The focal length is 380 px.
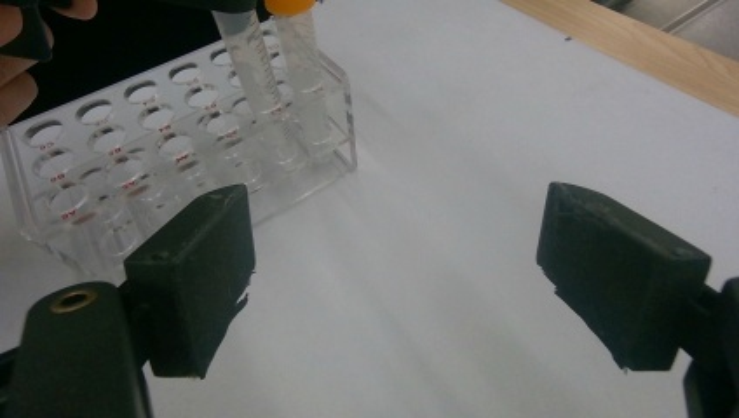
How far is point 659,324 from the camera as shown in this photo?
0.070 metres

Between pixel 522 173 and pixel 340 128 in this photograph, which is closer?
pixel 340 128

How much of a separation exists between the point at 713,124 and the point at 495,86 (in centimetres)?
14.6

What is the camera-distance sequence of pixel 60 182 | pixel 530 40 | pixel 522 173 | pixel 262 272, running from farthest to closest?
pixel 530 40
pixel 522 173
pixel 262 272
pixel 60 182

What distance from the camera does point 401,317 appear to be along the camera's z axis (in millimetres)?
192

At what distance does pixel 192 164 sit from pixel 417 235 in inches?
4.86

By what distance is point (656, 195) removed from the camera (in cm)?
22.5

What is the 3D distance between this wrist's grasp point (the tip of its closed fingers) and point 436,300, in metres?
0.097

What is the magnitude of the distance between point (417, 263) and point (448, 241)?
0.076 feet

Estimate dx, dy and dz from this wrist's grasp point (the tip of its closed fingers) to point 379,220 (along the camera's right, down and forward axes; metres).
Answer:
(-0.003, 0.000, 0.114)

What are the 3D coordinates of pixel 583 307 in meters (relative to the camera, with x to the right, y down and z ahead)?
(0.048, 0.022, 0.084)

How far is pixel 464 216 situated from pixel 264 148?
0.120 metres

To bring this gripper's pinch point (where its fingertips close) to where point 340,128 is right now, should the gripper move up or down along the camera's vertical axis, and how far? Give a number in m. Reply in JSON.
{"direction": "up", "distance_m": 0.053}

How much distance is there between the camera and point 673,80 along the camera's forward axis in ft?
1.023

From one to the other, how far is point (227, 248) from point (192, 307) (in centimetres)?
1.7

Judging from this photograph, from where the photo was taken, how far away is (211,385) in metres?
0.178

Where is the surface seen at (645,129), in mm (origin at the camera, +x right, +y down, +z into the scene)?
(188, -54, 256)

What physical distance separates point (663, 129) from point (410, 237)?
193mm

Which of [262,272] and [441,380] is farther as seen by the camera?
[262,272]

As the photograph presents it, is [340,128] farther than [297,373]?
Yes

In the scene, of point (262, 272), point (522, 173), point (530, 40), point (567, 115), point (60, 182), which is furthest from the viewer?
point (530, 40)

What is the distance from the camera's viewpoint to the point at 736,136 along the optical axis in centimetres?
24.8

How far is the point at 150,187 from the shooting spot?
0.549ft

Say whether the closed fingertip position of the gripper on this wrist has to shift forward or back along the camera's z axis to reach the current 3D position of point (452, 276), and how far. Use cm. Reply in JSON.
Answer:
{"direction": "forward", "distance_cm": 9.2}

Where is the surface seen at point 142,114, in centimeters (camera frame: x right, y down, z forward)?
(-11.2, -4.7, 18.6)

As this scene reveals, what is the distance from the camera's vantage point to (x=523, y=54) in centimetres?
30.9

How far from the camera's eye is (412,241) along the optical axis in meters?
0.217
